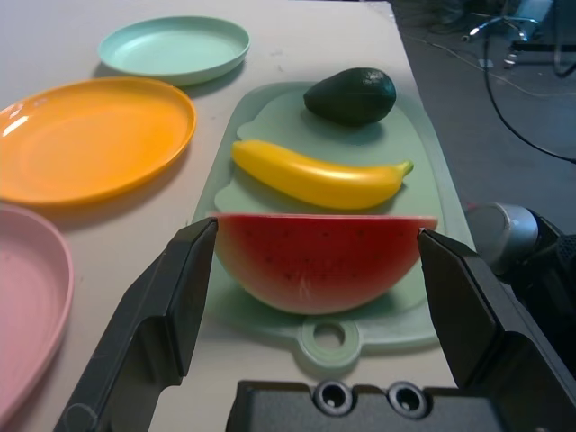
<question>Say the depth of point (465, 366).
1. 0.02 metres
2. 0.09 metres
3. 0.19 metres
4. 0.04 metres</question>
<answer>2</answer>
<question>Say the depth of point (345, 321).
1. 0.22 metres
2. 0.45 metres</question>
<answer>1</answer>
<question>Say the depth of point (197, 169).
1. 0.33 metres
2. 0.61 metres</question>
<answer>1</answer>
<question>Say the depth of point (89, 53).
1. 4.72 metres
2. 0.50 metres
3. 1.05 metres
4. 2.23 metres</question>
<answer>2</answer>
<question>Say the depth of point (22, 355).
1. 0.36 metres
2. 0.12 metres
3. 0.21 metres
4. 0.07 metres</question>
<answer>3</answer>
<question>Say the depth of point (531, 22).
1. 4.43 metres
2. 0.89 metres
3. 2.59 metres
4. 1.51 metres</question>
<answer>3</answer>
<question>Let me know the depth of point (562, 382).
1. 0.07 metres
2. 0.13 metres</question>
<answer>1</answer>
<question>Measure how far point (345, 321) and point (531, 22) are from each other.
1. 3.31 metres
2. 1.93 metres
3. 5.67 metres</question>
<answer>1</answer>
